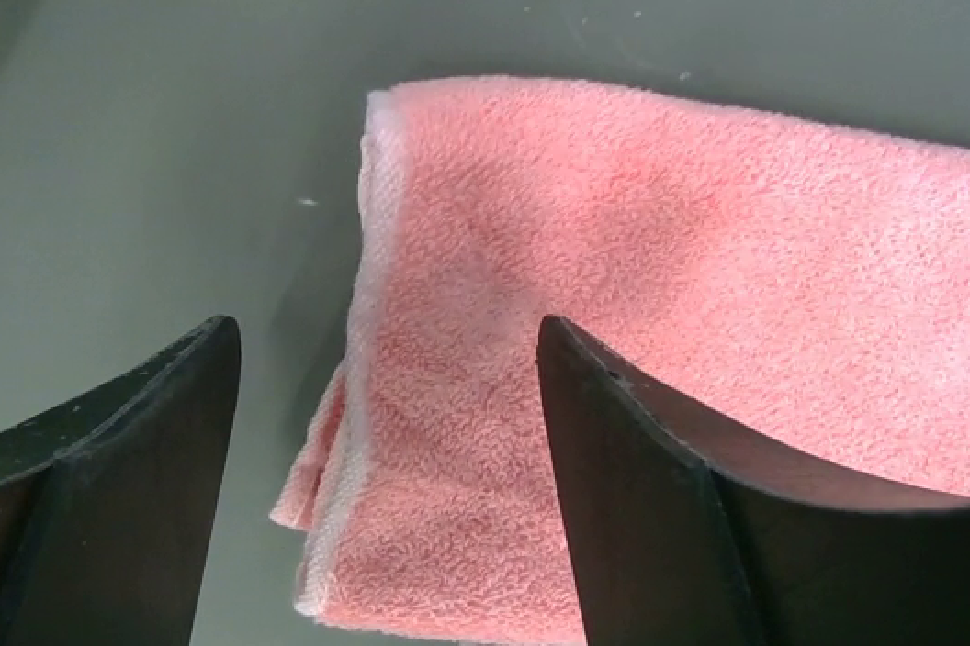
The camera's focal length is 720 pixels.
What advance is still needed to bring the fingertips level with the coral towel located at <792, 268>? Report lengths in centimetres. Projected onto the approach axis, the distance from the fingertips to the coral towel located at <792, 268> comes to 1.3 cm.
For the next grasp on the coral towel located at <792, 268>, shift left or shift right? Relative to the gripper, the coral towel located at <792, 268> is on the right.
